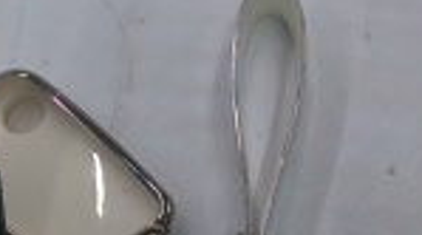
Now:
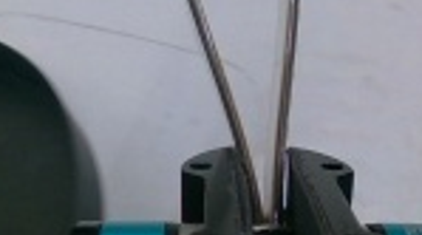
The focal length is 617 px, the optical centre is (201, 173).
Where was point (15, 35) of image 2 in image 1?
out of view
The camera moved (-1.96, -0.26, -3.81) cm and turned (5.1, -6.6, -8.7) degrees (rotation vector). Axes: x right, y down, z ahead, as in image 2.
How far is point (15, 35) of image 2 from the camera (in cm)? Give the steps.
Match in image 1: out of view, so can't triangulate
Estimated depth ~ 26.9 cm
